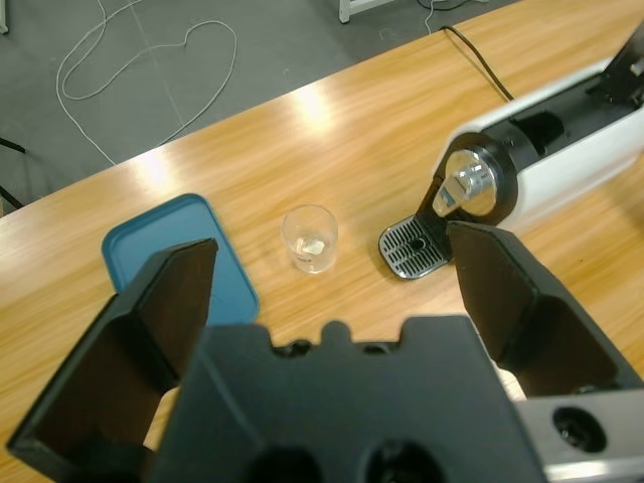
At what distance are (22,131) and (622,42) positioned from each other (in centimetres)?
231.7

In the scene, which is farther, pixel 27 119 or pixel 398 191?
pixel 27 119

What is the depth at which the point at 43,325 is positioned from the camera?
0.418 metres

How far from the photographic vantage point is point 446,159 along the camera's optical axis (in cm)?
30.8

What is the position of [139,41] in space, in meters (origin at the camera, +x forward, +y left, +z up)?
(1.599, 1.032, 1.194)

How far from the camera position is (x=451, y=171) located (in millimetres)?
291

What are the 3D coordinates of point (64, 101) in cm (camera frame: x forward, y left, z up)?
(149.1, 135.1, 81.8)

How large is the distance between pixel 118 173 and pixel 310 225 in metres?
0.345

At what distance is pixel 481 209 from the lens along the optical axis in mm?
285

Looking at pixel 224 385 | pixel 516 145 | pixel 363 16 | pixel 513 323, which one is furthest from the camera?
pixel 363 16

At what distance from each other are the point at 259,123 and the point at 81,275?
368mm

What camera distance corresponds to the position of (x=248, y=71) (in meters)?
1.511

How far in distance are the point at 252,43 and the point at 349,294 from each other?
1.710m

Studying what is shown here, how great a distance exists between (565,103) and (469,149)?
8.7 centimetres

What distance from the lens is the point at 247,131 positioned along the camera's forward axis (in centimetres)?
51.6

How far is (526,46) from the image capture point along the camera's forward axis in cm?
56.5

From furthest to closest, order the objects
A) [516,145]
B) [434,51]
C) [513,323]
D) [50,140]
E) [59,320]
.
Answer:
[50,140]
[434,51]
[59,320]
[516,145]
[513,323]

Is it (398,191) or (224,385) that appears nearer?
(224,385)

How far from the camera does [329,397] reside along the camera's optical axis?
0.046 meters

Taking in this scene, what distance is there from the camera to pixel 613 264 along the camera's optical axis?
432 mm

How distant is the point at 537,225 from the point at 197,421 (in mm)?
531

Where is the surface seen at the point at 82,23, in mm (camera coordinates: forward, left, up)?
(1668, 1441, 1385)

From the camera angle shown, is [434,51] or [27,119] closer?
[434,51]
